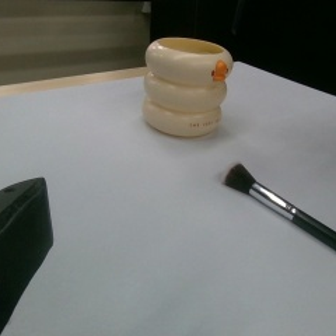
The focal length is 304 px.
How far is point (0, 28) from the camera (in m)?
1.338
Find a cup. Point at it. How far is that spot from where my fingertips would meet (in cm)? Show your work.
Where the fingertips would meet: at (193, 185), depth: about 11.2 cm
Cup: at (188, 87), depth: about 33.2 cm
Ahead = object depth - fingertip depth = 33.2 - 11.2 = 22.0 cm
Right of the fingertips: about 1.6 cm
Down from the fingertips: about -9.4 cm
Straight-line distance = sqrt(ahead^2 + right^2 + down^2) = sqrt(22.0^2 + 1.6^2 + (-9.4)^2) = 24.0 cm
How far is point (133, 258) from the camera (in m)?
0.212
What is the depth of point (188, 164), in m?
0.318
